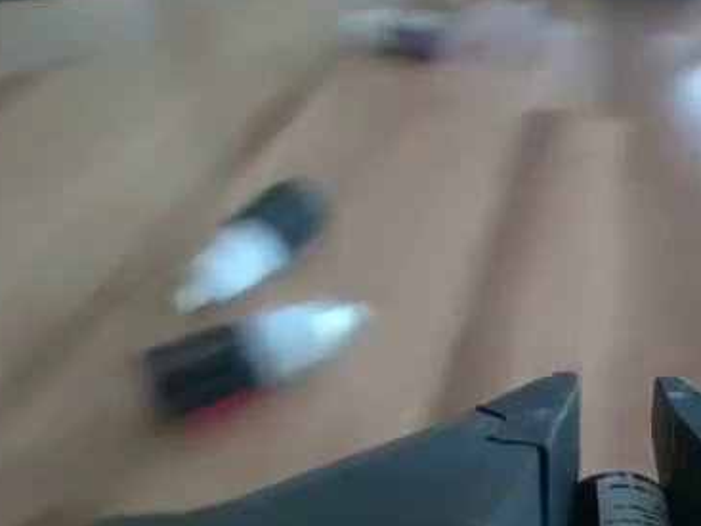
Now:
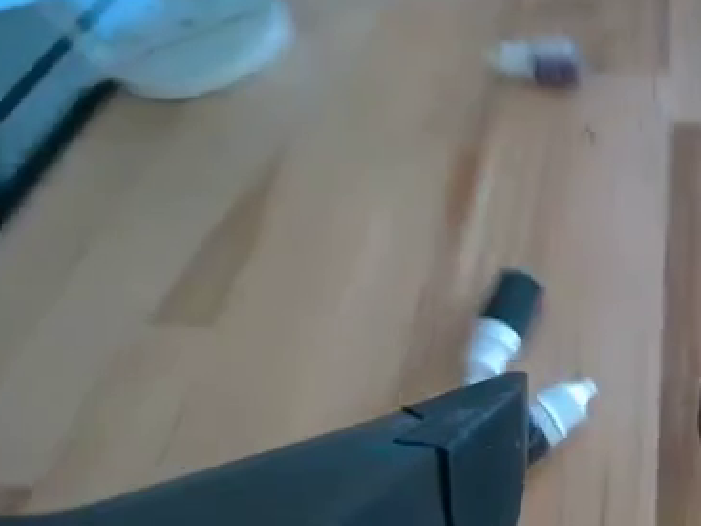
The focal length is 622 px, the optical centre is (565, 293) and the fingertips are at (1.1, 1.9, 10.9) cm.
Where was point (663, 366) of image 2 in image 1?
[467, 307]
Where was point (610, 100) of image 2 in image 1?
[468, 79]
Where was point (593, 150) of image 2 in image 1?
[433, 115]
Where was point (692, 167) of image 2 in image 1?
[544, 145]
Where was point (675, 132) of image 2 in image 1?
[532, 116]
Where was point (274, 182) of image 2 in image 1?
[42, 80]
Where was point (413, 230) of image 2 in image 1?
[191, 147]
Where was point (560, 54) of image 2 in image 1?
[425, 29]
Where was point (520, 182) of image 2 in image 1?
[339, 128]
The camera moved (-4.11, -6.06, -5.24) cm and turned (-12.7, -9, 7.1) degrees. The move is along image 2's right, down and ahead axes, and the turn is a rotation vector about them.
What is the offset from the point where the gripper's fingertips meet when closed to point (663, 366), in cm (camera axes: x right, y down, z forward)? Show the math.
Match in image 1: (467, 307)
Lens distortion: small
With the camera's turn undone = (467, 307) rotated by (12.7, 9, -7.1) degrees = (559, 174)
Shift in y = 174 - 366 = -192 px
Pixels from centre = 174 - 293 = -119 px
Depth = (focal length * move down - pixels from centre * move ahead) / shift = (622 * (-6.06) - (-119) * (-5.24)) / (-192) = (-3769.32 - 623.56) / (-192) = -4392.88 / (-192) = 22.9 cm
Right of the camera = (x - centre x) * depth / focal length = (663 - 565) * 22.9 / 622 = 3.6 cm
Down from the camera = (y - centre y) * depth / focal length = (366 - 293) * 22.9 / 622 = 2.7 cm
From the fingertips = (right, down, depth) - fingertips = (3.6, 2.7, 22.9) - (1.1, 1.9, 10.9) = (2.5, 0.8, 12.0) cm
Between the fingers? no
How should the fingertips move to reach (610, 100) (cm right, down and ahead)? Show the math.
Match in image 1: (468, 79)
Lens distortion: small
With the camera's turn undone = (468, 79) rotated by (12.7, 9, -7.1) degrees = (525, -76)
Shift in y = -76 - 100 = -176 px
Pixels from centre = -76 - 293 = -369 px
Depth = (focal length * move down - pixels from centre * move ahead) / shift = (622 * (-6.06) - (-369) * (-5.24)) / (-176) = (-3769.32 - 1933.56) / (-176) = -5702.88 / (-176) = 32.4 cm
Right of the camera = (x - centre x) * depth / focal length = (610 - 565) * 32.4 / 622 = 2.3 cm
Down from the camera = (y - centre y) * depth / focal length = (100 - 293) * 32.4 / 622 = -10.1 cm
From the fingertips = (right, down, depth) - fingertips = (2.3, -10.1, 32.4) - (1.1, 1.9, 10.9) = (1.2, -12.0, 21.5) cm
Between the fingers? no
